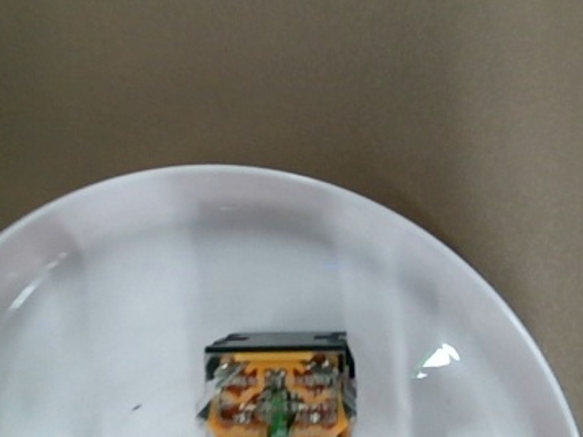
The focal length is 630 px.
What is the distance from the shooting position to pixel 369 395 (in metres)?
0.163

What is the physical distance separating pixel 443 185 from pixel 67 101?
105 mm

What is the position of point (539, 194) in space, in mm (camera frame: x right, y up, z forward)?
(64, 6, 162)

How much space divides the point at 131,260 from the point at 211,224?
2.4 cm

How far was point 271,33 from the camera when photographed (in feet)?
0.562

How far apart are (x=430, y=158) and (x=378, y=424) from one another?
0.071 meters

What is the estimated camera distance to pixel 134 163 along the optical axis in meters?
0.175

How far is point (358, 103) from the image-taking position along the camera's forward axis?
16.8 cm

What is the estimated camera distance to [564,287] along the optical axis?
0.529 ft

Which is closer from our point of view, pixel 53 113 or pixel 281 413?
pixel 281 413

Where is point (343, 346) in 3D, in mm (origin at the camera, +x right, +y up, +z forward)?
(12, -30, 149)

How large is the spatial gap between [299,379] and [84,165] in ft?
0.279

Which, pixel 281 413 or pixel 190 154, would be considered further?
pixel 190 154

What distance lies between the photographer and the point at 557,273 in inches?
6.36

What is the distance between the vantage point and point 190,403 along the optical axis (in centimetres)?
16.9

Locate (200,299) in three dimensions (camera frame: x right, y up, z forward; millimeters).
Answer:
(-24, -22, 168)

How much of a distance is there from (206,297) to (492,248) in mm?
76

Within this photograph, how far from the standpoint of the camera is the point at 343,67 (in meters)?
0.169

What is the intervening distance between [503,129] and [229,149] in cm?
7.2

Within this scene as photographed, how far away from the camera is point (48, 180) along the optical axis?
0.584 ft
